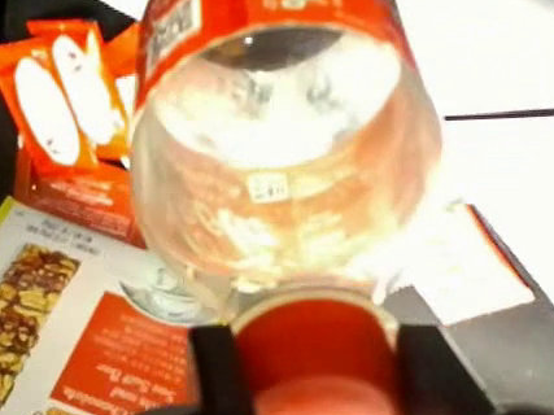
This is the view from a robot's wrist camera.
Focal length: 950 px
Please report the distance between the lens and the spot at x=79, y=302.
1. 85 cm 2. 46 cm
2
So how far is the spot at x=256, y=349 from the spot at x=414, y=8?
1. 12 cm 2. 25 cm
2
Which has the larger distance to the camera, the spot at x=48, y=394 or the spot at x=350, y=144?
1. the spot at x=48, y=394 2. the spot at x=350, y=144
1
